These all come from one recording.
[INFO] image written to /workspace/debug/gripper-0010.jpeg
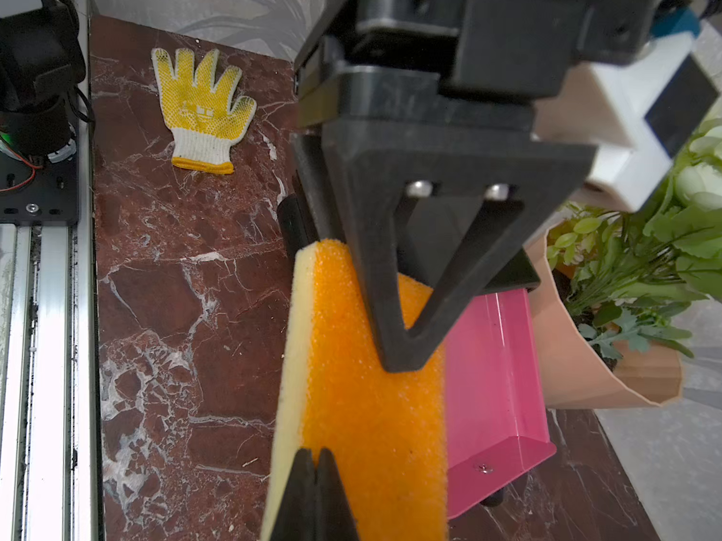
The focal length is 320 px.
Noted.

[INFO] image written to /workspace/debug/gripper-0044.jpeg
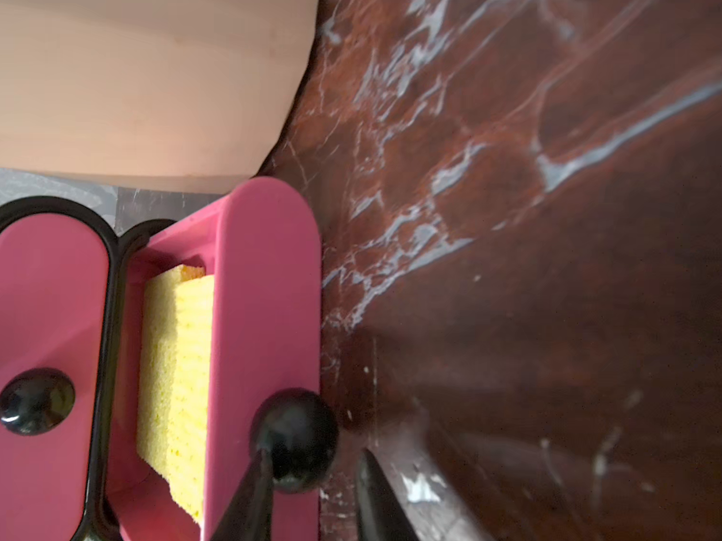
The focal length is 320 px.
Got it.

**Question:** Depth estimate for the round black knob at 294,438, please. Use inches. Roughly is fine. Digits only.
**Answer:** 4

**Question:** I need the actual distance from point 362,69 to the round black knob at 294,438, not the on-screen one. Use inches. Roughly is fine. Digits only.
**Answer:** 5

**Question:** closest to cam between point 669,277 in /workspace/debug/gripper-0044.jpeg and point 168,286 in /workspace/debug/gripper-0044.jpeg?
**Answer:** point 669,277 in /workspace/debug/gripper-0044.jpeg

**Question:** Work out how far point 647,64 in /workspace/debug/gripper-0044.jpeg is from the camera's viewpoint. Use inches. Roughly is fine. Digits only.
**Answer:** 3

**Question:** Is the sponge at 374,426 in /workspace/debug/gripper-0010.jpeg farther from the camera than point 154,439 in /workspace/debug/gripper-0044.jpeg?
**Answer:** No

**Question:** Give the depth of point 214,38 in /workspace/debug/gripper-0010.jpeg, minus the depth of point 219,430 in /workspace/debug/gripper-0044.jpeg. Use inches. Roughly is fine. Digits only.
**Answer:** 19

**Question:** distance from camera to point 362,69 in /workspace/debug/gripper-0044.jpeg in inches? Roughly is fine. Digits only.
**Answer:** 5

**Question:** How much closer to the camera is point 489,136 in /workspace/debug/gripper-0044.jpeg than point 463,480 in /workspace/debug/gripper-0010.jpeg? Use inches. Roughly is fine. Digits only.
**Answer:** 8

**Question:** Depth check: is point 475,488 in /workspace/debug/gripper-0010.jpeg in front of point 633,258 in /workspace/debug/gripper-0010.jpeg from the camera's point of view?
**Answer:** Yes

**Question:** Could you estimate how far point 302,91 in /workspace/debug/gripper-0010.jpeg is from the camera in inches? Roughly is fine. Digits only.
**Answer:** 4

